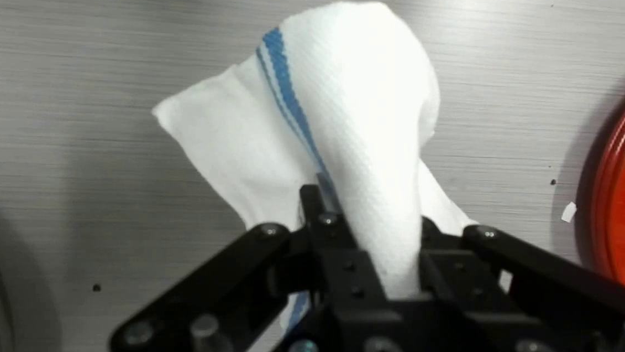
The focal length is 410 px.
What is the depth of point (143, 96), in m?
0.29
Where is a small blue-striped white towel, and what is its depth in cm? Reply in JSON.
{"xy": [321, 109], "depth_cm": 13.3}
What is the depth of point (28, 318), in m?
0.30
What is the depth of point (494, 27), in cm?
31.7
